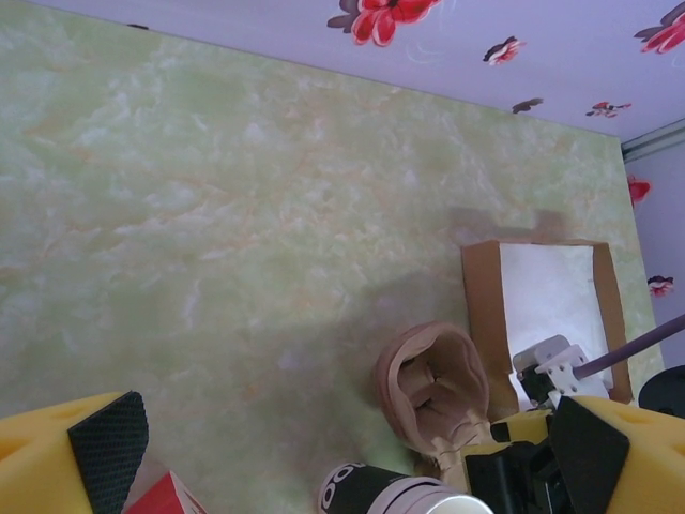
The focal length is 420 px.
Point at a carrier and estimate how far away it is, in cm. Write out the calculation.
Position in the image: (428, 386)
Opposite edges: (397, 434), (478, 353)
Size in pixels = √((478 - 397)² + (434 - 353)²) = 115 px
Physical size ≈ 11.2 cm
Distance = focal length · physical size / size in pixels = 420 · 11.2 / 115 = 40.9 cm
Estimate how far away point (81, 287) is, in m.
0.32
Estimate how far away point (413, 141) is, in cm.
50.0
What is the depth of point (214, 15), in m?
0.37
